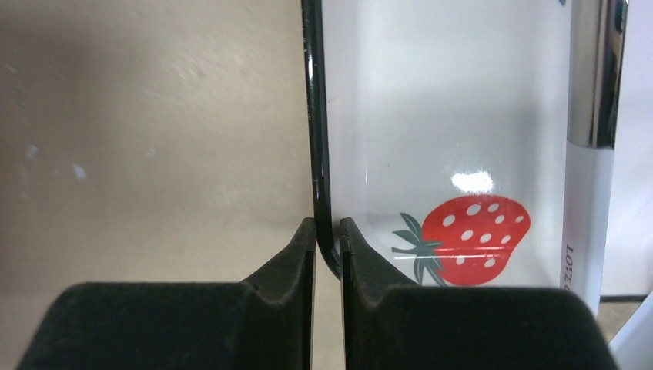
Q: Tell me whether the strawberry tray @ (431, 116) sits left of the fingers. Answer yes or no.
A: No
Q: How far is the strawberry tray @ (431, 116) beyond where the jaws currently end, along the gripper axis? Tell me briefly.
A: That'd be 30mm.
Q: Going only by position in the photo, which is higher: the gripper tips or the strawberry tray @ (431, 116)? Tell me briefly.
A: In the photo, the strawberry tray @ (431, 116) appears higher than the gripper tips.
